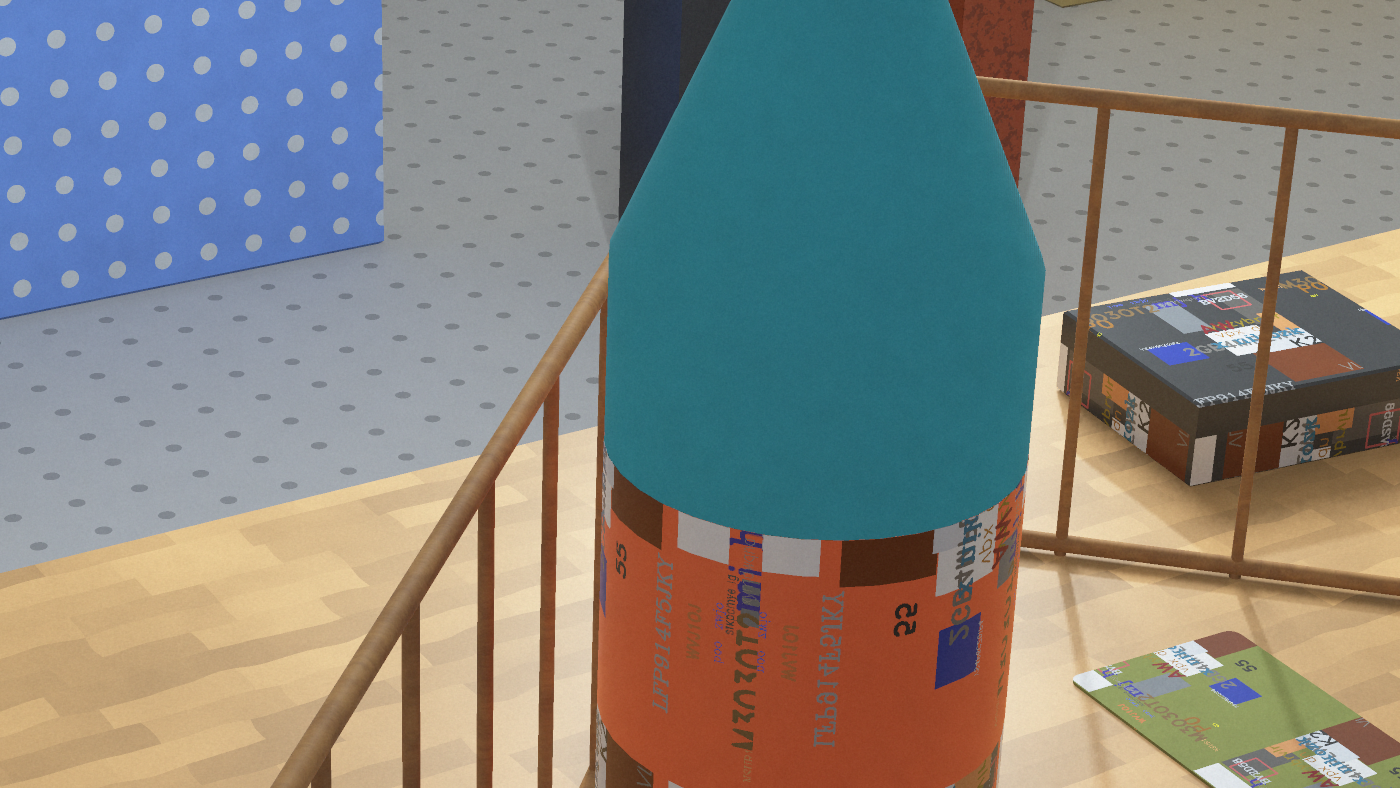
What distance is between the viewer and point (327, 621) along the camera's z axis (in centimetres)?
77.4

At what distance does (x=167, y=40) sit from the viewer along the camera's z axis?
2932 millimetres

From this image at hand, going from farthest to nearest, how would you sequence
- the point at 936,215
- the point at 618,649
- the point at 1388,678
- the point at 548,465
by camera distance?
the point at 1388,678 > the point at 548,465 > the point at 618,649 > the point at 936,215

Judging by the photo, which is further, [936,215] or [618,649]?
[618,649]

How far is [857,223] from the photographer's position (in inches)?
19.24

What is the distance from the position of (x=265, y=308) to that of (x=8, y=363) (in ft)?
0.89

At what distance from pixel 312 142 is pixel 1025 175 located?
0.84 meters

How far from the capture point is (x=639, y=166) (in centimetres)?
302.6

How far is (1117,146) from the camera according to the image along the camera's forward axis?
3.51m

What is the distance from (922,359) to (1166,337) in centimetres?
41.1

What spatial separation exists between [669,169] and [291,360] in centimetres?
241.8

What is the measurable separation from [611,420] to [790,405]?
0.143 ft

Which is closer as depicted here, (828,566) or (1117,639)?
(828,566)

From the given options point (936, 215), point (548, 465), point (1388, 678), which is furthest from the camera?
point (1388, 678)

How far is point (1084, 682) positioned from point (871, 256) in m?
0.29

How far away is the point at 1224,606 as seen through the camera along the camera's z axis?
79.9 centimetres

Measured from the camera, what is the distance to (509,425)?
57.7 cm

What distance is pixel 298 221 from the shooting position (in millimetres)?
3093

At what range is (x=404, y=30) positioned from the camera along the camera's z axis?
379.6 centimetres

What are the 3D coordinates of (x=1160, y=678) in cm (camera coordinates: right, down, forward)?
(11.7, 7.2, 76.2)

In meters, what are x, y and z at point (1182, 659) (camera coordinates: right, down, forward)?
(0.124, 0.068, 0.771)

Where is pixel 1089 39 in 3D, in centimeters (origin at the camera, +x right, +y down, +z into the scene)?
(50.0, -45.5, 386.3)
